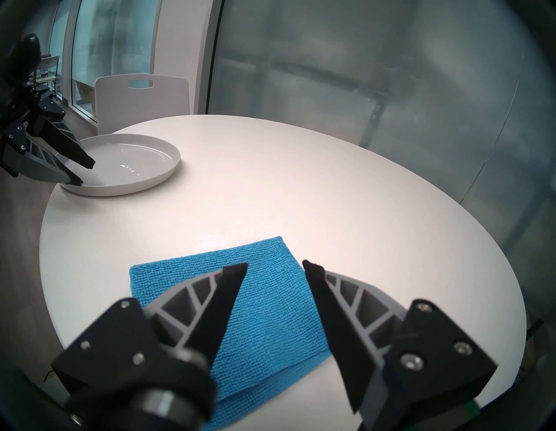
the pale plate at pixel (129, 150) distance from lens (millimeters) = 332
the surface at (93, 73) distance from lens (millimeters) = 1948
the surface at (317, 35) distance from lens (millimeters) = 789
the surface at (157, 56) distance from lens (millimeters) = 1182
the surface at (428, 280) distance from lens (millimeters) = 248
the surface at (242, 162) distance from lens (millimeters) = 404
